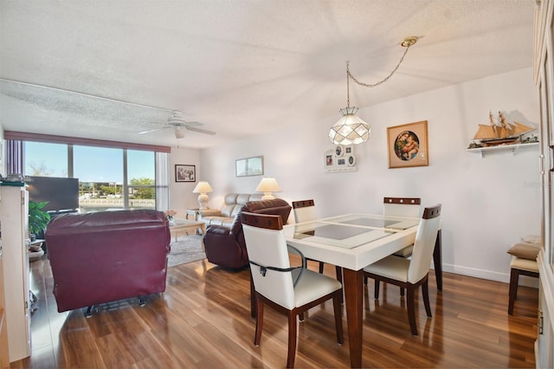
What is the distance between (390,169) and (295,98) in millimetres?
1736

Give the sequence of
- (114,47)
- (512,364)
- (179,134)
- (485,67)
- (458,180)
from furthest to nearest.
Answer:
(179,134) > (458,180) > (485,67) > (114,47) > (512,364)

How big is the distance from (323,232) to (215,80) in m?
2.03

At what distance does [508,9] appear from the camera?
1.74 meters

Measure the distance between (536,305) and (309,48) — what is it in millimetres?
3142

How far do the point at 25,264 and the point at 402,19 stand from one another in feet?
10.7

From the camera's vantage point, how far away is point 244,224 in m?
1.80

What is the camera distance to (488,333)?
192 centimetres

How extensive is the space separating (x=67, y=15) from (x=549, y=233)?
320 centimetres

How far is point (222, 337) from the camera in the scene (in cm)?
195

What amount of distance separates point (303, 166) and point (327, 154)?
2.05ft

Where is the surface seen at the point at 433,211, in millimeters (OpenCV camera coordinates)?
(1199, 209, 1915)

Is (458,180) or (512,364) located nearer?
(512,364)

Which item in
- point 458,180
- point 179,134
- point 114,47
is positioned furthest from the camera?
point 179,134

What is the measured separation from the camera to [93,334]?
201 centimetres

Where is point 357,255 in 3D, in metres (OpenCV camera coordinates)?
(0.48, 0.42, 1.50)

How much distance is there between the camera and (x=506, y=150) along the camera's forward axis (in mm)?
2801

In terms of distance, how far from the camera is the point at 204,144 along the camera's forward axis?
682 cm

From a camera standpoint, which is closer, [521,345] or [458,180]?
[521,345]

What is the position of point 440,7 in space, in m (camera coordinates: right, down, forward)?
(1.11, -1.21, 1.70)

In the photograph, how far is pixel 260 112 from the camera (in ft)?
13.2

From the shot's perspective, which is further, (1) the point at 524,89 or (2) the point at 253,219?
(1) the point at 524,89

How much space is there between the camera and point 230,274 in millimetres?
3330
